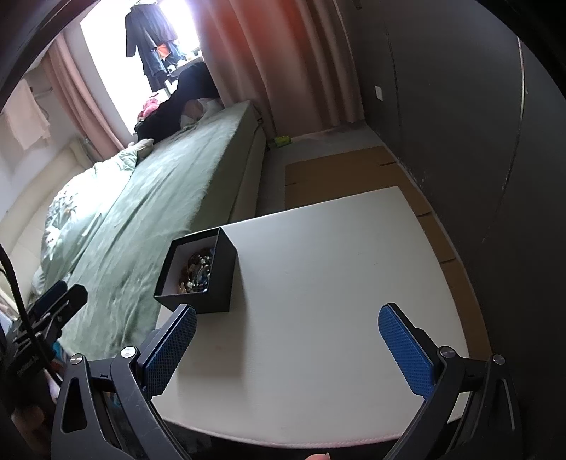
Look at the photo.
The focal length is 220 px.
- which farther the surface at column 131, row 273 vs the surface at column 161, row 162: the surface at column 161, row 162
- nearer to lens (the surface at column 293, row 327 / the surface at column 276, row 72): the surface at column 293, row 327
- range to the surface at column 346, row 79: 114.7 centimetres
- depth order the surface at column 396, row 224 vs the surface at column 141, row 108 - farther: the surface at column 141, row 108
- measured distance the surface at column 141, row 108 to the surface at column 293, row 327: 244.6 centimetres
